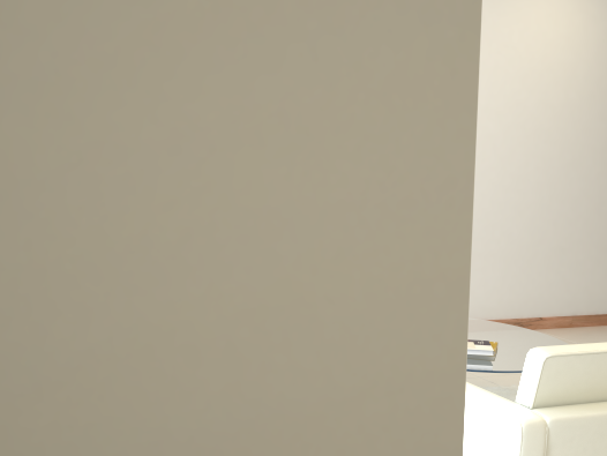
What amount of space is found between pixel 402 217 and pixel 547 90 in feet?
24.9

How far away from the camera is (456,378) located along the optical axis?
1.10m

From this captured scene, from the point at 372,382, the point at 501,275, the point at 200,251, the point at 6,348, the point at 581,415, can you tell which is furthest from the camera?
the point at 501,275

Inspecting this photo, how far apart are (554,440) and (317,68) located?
241 centimetres

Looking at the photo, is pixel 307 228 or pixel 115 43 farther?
pixel 307 228

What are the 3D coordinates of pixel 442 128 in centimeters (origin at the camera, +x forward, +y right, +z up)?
(106, 15, 10)

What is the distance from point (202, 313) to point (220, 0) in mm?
294

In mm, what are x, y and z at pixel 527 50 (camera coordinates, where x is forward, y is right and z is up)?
(8176, 1824, 1439)

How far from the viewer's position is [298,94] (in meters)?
0.99

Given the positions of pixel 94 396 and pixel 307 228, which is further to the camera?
pixel 307 228

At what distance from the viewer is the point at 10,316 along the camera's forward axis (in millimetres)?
898

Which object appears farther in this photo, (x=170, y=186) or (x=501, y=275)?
(x=501, y=275)

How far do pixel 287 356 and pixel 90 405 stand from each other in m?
0.19

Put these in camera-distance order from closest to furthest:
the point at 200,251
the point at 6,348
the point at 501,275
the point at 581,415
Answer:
1. the point at 6,348
2. the point at 200,251
3. the point at 581,415
4. the point at 501,275

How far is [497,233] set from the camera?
27.0 feet

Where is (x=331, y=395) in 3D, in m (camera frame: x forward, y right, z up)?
(1.04, 0.03, -0.17)

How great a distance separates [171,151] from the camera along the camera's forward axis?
37.1 inches

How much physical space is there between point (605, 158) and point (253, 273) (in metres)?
8.10

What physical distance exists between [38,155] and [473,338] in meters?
5.24

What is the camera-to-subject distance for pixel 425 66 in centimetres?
105

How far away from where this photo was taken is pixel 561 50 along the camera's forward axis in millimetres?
8326

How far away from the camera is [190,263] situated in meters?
0.96

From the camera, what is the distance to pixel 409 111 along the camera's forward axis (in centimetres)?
105
